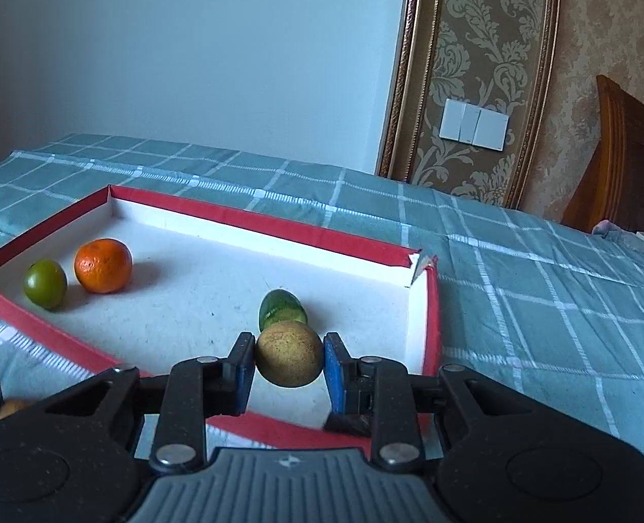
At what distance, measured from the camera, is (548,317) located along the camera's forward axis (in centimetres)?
33.3

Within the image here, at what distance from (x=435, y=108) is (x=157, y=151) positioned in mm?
576

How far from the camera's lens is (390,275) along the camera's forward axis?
1.075 feet

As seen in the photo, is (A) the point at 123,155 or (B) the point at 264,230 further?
(A) the point at 123,155

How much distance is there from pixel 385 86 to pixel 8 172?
2.460 feet

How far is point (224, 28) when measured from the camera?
27.33 inches

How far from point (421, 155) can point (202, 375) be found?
0.81 meters

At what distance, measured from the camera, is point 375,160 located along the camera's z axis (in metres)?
0.82

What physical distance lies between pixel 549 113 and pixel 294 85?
68.4 centimetres

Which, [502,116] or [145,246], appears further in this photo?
[502,116]

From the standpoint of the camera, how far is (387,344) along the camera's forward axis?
266 millimetres

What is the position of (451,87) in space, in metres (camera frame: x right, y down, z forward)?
(0.291, -0.375, 0.739)

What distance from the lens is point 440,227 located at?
47.3 centimetres

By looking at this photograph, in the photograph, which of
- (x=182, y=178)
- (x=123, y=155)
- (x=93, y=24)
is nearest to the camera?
(x=182, y=178)

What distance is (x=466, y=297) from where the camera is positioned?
1.115 feet

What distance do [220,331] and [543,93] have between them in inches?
36.47

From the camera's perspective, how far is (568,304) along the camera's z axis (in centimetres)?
35.4

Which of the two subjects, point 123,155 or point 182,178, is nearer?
point 182,178

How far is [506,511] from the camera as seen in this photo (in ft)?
0.14

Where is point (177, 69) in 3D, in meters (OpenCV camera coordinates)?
(-0.315, -0.430, 0.729)

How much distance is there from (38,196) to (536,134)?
102.6 centimetres

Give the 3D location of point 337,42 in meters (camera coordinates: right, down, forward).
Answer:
(0.042, -0.477, 0.735)

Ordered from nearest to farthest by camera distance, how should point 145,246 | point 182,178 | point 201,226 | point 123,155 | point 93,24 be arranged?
point 145,246, point 201,226, point 182,178, point 123,155, point 93,24
